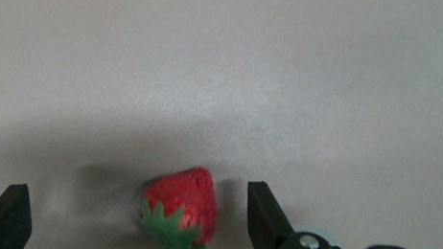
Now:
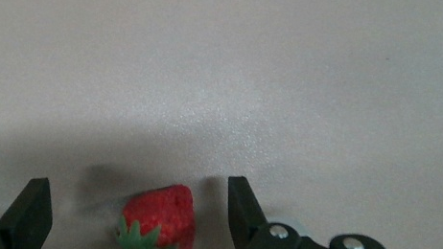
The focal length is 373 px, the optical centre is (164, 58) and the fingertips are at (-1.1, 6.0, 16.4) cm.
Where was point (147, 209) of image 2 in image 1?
[169, 191]
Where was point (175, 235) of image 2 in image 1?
[198, 215]
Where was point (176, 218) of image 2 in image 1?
[199, 200]
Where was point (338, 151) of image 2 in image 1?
[356, 131]
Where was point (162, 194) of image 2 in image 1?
[183, 177]
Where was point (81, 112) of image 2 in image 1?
[99, 99]
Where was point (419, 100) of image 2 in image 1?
[436, 77]
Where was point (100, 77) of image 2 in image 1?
[116, 64]
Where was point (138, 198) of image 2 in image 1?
[159, 181]
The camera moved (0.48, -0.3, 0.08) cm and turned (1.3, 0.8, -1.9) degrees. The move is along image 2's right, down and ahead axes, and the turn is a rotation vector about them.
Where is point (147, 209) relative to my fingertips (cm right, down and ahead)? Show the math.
In image 1: (169, 191)
Lens distortion: small
Corrected for the turn = (169, 191) rotated by (-1.3, -0.8, 1.9) degrees = (159, 201)
Parallax in x = 159 - 147 = 12 px
Pixels from centre = 159 - 164 = -5 px
Depth = (focal length * move right - pixels from centre * move ahead) / parallax = (373 * 0.48 - (-5) * 0.08) / 12 = (179.04 - (-0.4)) / 12 = 179.44 / 12 = 15.0 cm
Right of the camera = (x - centre x) * depth / focal length = (147 - 164) * 15.0 / 373 = -0.7 cm
Down from the camera = (y - centre y) * depth / focal length = (209 - 58) * 15.0 / 373 = 6.1 cm
From the fingertips = (right, down, depth) - fingertips = (-0.7, 6.1, 15.0) - (-1.1, 6.0, 16.4) = (0.4, 0.1, -1.4) cm
Would the fingertips close on that exact spot? yes
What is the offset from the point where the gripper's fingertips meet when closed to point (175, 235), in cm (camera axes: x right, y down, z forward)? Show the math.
In image 1: (198, 215)
Lens distortion: small
Corrected for the turn = (198, 215) rotated by (-1.3, -0.8, 1.9) degrees = (188, 226)
Parallax in x = 188 - 175 = 13 px
Pixels from centre = 188 - 164 = 24 px
Depth = (focal length * move right - pixels from centre * move ahead) / parallax = (373 * 0.48 - 24 * 0.08) / 13 = (179.04 - 1.92) / 13 = 177.12 / 13 = 13.6 cm
Right of the camera = (x - centre x) * depth / focal length = (175 - 164) * 13.6 / 373 = 0.4 cm
Down from the camera = (y - centre y) * depth / focal length = (235 - 58) * 13.6 / 373 = 6.5 cm
From the fingertips = (right, down, depth) - fingertips = (0.4, 6.5, 13.6) - (-1.1, 6.0, 16.4) = (1.5, 0.5, -2.8) cm
Would the fingertips close on that exact spot? maybe
